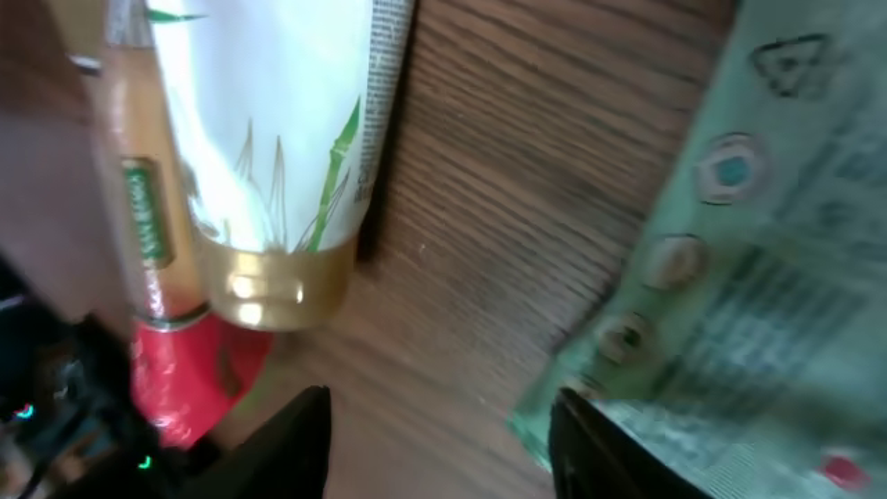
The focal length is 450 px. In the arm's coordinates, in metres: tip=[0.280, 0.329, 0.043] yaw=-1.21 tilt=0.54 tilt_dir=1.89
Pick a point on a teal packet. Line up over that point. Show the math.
Teal packet: pixel (725, 359)
Spot straight below the gripper: (528, 305)
Offset right in the image ≈ 0.050 m
Offset up in the image ≈ 0.002 m
Image right, in the arm's axes = (cos(yaw), sin(yaw)) = (cos(-1.21), sin(-1.21)) = (0.353, -0.936)
Image up, in the arm's axes = (-sin(yaw), cos(yaw)) = (0.936, 0.353)
Move = offset right × image right + offset up × image up = 0.050 × (0.353, -0.936) + 0.002 × (0.936, 0.353) = (0.020, -0.046) m
New position = tip + move = (0.280, 0.329) + (0.020, -0.046) = (0.300, 0.283) m
Length of the move = √(0.020² + (-0.046)²) = 0.050 m
Lined up to begin with (within 0.02 m)? 0.050 ≥ 0.02, so no
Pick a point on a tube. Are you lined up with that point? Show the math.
Tube: pixel (282, 68)
Spot straight below the gripper: (528, 305)
Offset right in the image ≈ -0.064 m
Offset up in the image ≈ 0.066 m
Image right, in the arm's axes = (cos(yaw), sin(yaw)) = (cos(-1.21), sin(-1.21)) = (0.353, -0.936)
Image up, in the arm's axes = (-sin(yaw), cos(yaw)) = (0.936, 0.353)
Move = offset right × image right + offset up × image up = -0.064 × (0.353, -0.936) + 0.066 × (0.936, 0.353) = (0.039, 0.083) m
New position = tip + move = (0.280, 0.329) + (0.039, 0.083) = (0.319, 0.412) m
Length of the move = √(0.039² + 0.083²) = 0.092 m
Lined up (within 0.02 m)? 0.092 ≥ 0.02, so no
